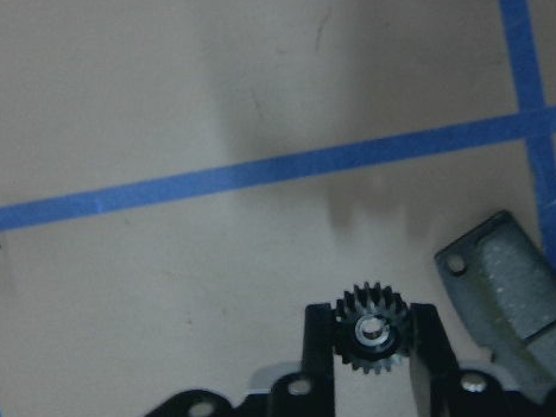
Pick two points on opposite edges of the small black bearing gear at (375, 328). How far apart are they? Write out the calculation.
Physical size ≈ 2.0 cm
Edge pixels: (335, 328), (410, 328)
Apparent size = 410 - 335 = 75 px
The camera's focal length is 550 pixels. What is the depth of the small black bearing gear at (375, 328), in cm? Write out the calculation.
Distance = focal length × physical size / apparent size = 550 × 2.0 / 75 = 14.7 cm
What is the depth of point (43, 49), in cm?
20.8
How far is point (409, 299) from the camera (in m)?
0.22
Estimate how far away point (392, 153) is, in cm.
20.9
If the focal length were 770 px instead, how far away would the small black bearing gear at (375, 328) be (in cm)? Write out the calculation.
Distance = focal length × physical size / apparent size = 770 × 2.0 / 75 = 20.5 cm
